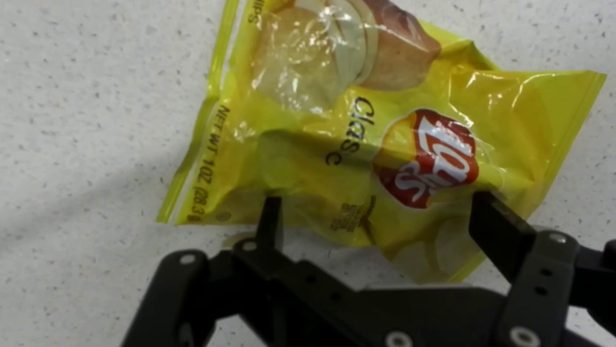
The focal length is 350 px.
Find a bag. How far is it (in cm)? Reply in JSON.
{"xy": [298, 159], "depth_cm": 13.8}
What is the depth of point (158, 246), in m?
0.183
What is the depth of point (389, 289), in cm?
9.8
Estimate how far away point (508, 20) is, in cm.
15.8
